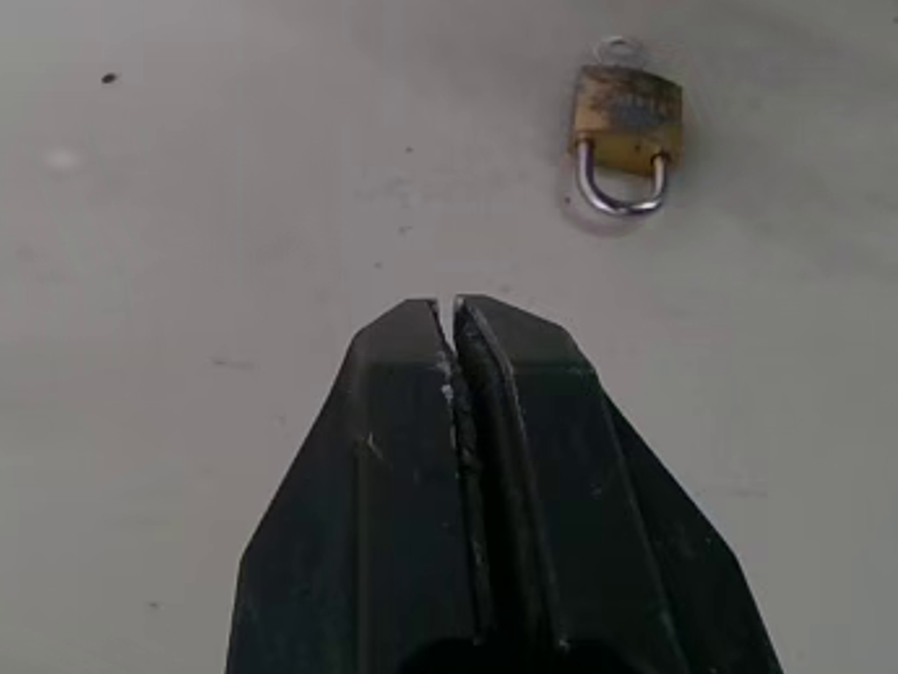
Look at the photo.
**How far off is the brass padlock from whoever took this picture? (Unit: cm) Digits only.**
21.8

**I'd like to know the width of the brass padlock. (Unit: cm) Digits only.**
2.3

